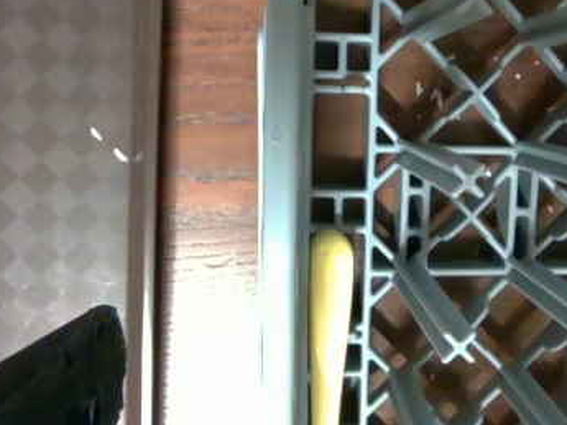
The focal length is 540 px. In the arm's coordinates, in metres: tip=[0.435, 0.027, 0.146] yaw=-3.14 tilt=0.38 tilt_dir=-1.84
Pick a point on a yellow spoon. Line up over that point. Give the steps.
Yellow spoon: pixel (331, 245)
Spot straight below the gripper: (308, 215)
Gap right in the image ≈ 0.008 m
Gap up in the image ≈ -0.010 m
Image right, in the arm's axes = (cos(yaw), sin(yaw)) = (cos(-3.14), sin(-3.14)) = (-1.000, -0.002)
Image up, in the arm's axes = (-sin(yaw), cos(yaw)) = (0.002, -1.000)
Move = gap right × image right + gap up × image up = 0.008 × (-1.000, -0.002) + (-0.010) × (0.002, -1.000) = (-0.008, 0.010) m
Goal = tip + move = (0.435, 0.027) + (-0.008, 0.010) = (0.427, 0.037) m
Distance to move = √((-0.008)² + 0.010²) = 0.013 m
Lined up before moving (within 0.02 m)? 0.013 < 0.02, so yes
